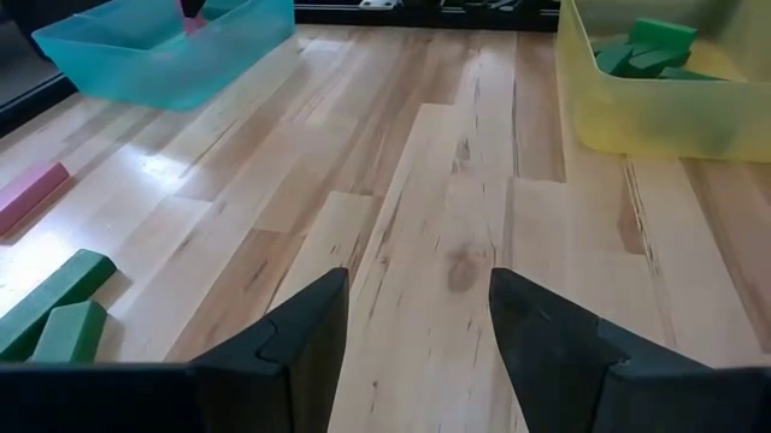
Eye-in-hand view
> If a depth map placed the pink block at (43,176) at the distance where the green block at (70,336) really is, would the mapped distance for the pink block at (43,176) be too high or too low?
A. too low
B. too high
A.
> Tapping the pink block at (43,176) on its right edge sends it which way, toward the centre or away from the centre of the image?
A. away from the centre
B. toward the centre
A.
> Of the two upright gridlines in a rule-of-thirds overlay, which one, left or right, is more distant from the yellow plastic tray at (654,118)?
A. left
B. right
A.
> Sweeping upward from the bottom border of the picture, would the green block at (70,336) be reached before the pink block at (43,176)?
A. no
B. yes
B.
